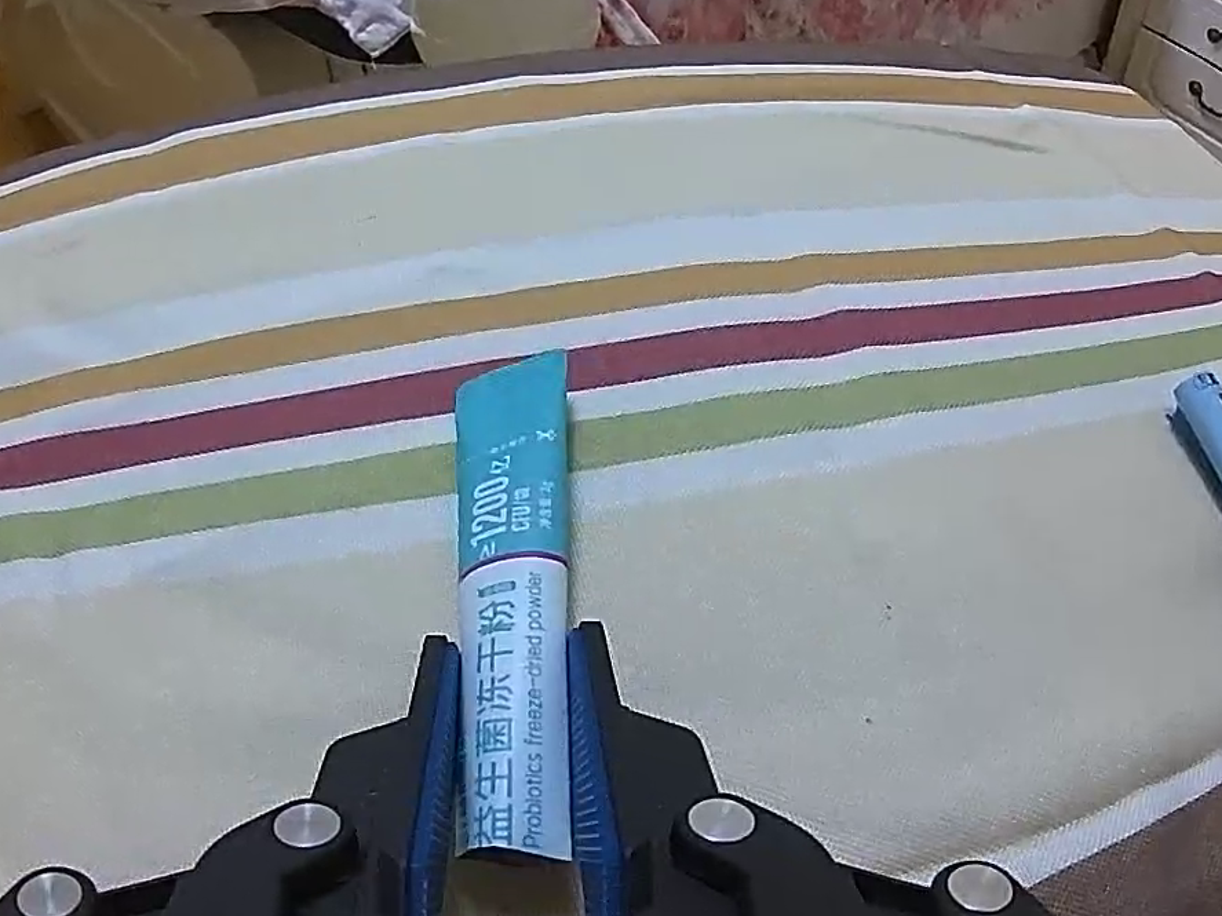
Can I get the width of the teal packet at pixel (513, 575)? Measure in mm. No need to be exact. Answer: 16
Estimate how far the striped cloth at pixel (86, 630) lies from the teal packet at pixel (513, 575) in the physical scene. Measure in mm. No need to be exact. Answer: 77
